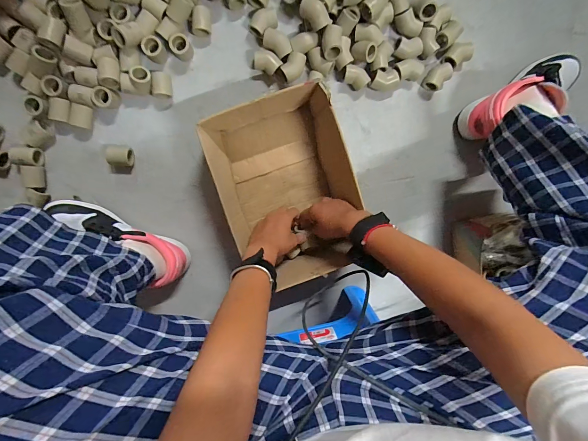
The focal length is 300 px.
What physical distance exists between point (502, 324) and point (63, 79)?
0.73 m

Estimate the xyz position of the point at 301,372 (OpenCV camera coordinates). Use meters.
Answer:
(0.009, 0.183, 0.364)

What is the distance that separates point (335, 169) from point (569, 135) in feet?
1.11

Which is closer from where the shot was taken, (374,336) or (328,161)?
(374,336)

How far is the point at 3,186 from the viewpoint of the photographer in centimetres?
55.7

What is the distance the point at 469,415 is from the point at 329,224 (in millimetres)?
292

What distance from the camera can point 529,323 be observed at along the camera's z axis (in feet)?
0.85

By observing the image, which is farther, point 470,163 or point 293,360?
point 470,163

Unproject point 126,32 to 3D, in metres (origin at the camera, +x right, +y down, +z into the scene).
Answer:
(-0.280, -0.313, 0.506)

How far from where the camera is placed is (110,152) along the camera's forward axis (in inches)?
21.92

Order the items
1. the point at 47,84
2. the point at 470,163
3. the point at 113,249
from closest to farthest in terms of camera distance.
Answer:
the point at 113,249 < the point at 47,84 < the point at 470,163

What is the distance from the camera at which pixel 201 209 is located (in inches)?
24.90

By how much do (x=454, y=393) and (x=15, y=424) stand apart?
0.39 metres

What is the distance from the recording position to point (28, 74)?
1.678ft

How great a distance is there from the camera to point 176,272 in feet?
1.77

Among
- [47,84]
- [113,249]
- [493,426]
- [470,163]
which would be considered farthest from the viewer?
[470,163]

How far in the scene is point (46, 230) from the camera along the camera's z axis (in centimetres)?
40.6

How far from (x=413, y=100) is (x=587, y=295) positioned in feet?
1.46

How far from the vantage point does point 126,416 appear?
248 mm

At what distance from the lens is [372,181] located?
2.109ft

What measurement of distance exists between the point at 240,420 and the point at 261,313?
0.392 ft

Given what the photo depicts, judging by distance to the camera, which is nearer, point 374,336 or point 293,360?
point 293,360

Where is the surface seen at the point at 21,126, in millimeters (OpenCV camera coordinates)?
(-506, -174, 563)
